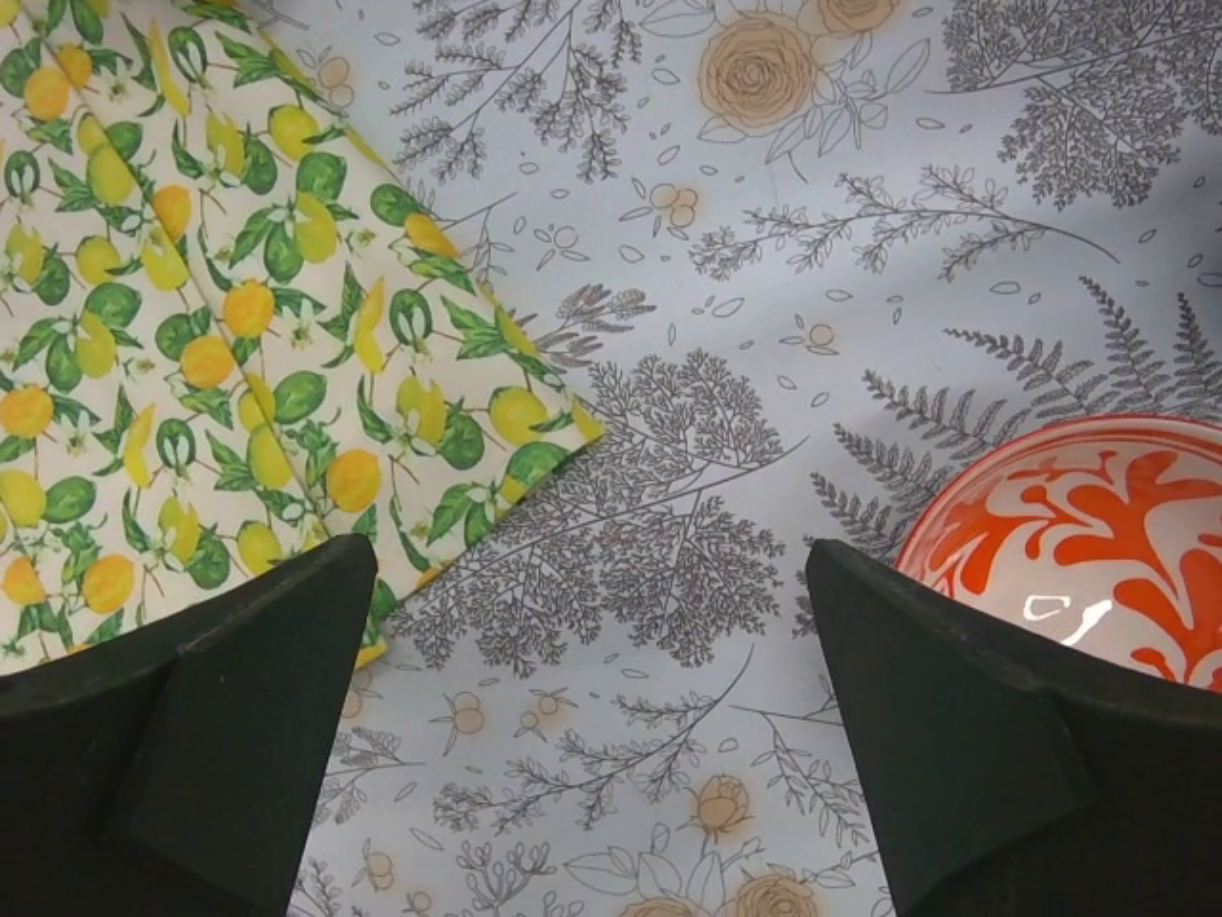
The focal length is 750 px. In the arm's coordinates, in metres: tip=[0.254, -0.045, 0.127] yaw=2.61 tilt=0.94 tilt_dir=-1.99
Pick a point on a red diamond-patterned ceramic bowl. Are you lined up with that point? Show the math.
Red diamond-patterned ceramic bowl: at (1079, 533)
Where the gripper would land if it went straight down: (644, 535)
Gap right in the image ~ 0.129 m
Gap up in the image ~ 0.002 m
Image right, in the arm's axes = (cos(yaw), sin(yaw)) = (cos(2.61), sin(2.61)) = (-0.862, 0.507)
Image up, in the arm's axes = (-sin(yaw), cos(yaw)) = (-0.507, -0.862)
Move = gap right * image right + gap up * image up = 0.129 * (-0.862, 0.507) + 0.002 * (-0.507, -0.862) = (-0.112, 0.064) m
New position = tip + move = (0.254, -0.045) + (-0.112, 0.064) = (0.142, 0.019) m
Length of the move = sqrt((-0.112)**2 + 0.064**2) = 0.129 m
Lined up (within 0.02 m)? 0.129 >= 0.02, so no
